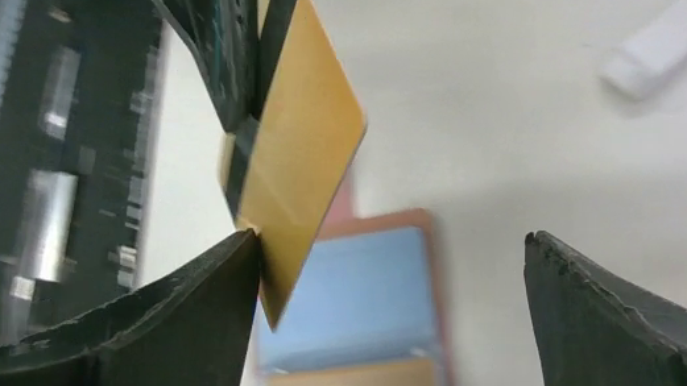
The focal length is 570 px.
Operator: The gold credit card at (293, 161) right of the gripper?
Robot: nope
